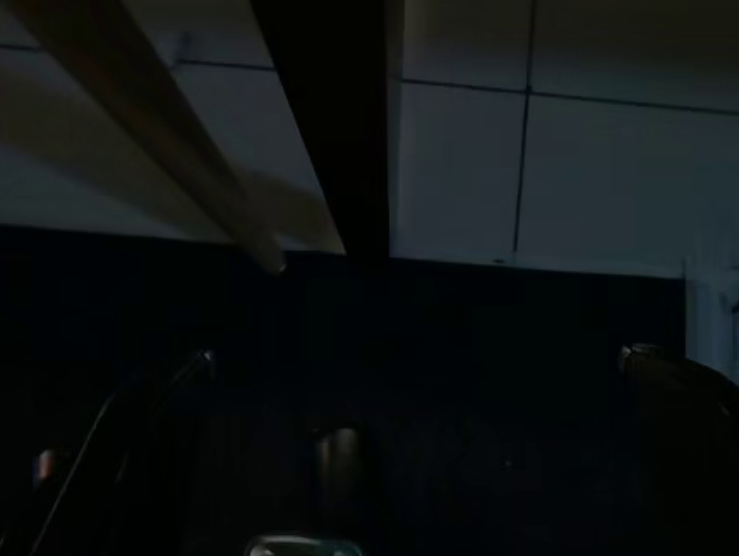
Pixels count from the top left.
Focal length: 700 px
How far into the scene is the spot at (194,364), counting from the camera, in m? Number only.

0.101

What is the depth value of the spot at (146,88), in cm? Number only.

39.9

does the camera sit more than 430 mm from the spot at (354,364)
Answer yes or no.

Yes

